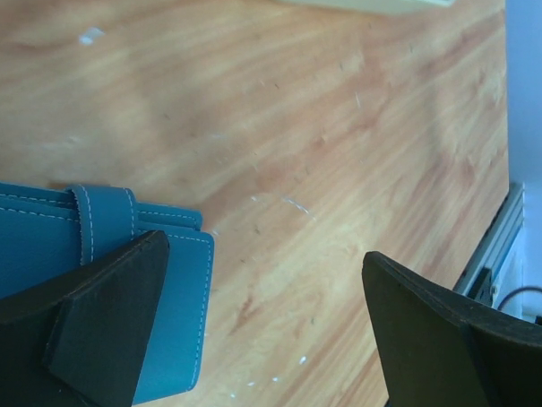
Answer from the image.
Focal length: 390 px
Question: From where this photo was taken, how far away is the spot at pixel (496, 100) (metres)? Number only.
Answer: 0.501

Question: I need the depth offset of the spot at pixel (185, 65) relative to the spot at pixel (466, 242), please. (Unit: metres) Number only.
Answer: -0.311

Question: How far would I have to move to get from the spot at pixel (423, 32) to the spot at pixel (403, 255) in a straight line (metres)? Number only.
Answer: 0.192

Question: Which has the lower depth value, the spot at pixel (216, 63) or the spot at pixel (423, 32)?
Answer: spot at pixel (216, 63)

